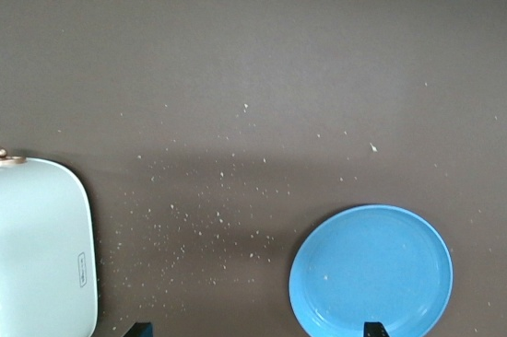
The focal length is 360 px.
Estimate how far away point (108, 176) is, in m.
0.409
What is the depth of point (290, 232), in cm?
43.5
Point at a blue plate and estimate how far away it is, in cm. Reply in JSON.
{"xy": [374, 264], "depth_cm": 44.2}
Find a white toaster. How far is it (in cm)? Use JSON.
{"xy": [41, 279], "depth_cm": 31.3}
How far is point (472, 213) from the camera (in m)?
0.441
